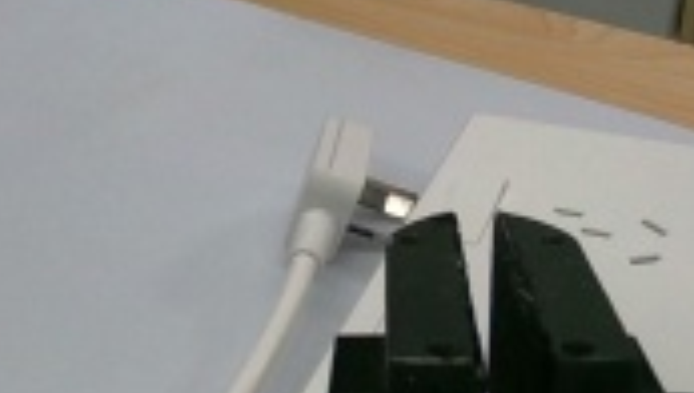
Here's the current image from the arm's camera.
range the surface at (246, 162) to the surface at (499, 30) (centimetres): 16.9
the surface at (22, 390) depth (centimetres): 24.4
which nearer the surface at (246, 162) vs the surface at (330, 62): surface at (246, 162)
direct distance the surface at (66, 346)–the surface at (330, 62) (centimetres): 17.4
